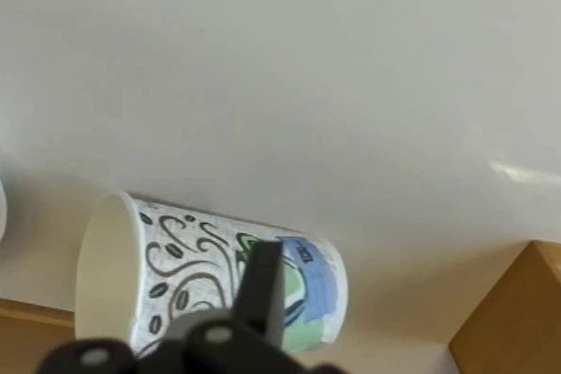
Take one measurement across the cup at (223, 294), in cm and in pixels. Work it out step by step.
Actual span ~ 13.6 cm
Edge pixels: (77, 262), (342, 321)
Span in pixels = sqrt((342 - 77)**2 + (321 - 262)**2) = 271 px
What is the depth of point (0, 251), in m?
0.33
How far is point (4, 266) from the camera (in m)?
0.34
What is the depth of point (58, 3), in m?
0.26
